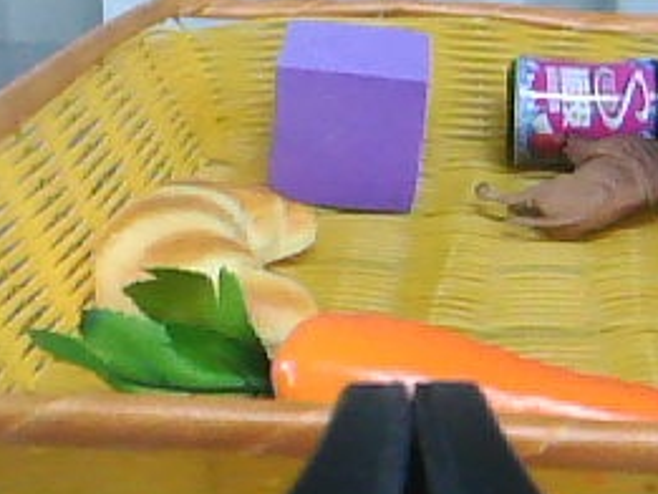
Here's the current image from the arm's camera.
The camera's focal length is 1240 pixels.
I need the width of the purple block. [centimetres] Answer in JSON.

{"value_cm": 5.7}

